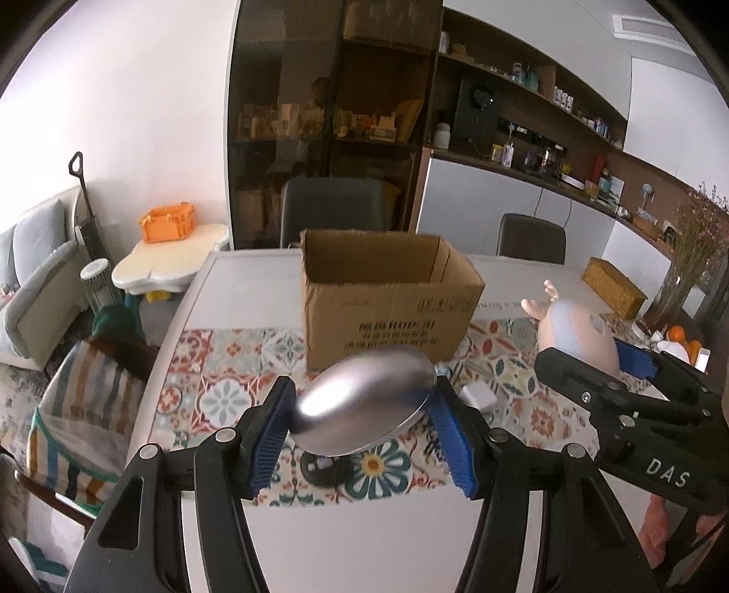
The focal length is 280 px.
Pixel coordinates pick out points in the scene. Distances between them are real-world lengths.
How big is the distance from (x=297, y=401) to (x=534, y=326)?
0.596 metres

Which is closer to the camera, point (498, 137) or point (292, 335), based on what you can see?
point (292, 335)

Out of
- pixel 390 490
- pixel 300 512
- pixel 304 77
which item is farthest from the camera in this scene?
pixel 304 77

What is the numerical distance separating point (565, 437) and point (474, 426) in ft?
1.328

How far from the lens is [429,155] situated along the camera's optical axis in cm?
100.6

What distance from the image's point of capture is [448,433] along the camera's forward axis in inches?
3.26

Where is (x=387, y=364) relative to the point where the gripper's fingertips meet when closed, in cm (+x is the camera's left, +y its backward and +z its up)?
(-0.9, 4.0, 1.7)

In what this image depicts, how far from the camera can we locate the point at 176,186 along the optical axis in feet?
3.996

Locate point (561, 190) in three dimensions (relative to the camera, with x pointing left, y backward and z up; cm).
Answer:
(-107.4, -112.2, 64.3)

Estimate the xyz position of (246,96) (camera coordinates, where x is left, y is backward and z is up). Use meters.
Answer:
(0.476, -0.836, 0.880)

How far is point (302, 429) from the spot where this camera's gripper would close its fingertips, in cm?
4.7

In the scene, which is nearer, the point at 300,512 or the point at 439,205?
the point at 300,512

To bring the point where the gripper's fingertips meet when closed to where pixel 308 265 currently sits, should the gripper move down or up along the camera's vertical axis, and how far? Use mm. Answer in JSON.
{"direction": "up", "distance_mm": 104}

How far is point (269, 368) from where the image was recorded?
38.7 cm

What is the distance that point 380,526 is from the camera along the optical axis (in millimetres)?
231

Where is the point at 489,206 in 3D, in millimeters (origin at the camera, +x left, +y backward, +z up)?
(-597, -1150, 482)

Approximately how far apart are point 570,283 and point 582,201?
35.75 inches

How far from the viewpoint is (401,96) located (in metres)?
1.016

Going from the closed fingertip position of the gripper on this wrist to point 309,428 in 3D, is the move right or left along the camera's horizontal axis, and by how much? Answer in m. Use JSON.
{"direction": "left", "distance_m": 0.017}

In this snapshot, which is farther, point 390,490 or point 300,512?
point 390,490

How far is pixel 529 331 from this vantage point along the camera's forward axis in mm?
520

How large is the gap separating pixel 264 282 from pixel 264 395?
0.281 meters

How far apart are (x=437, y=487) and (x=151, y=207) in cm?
184.3

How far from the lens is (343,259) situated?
430 millimetres

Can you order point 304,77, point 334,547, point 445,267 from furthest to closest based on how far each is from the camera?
point 304,77
point 445,267
point 334,547

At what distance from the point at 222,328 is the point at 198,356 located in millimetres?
72

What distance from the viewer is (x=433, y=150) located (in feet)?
3.271
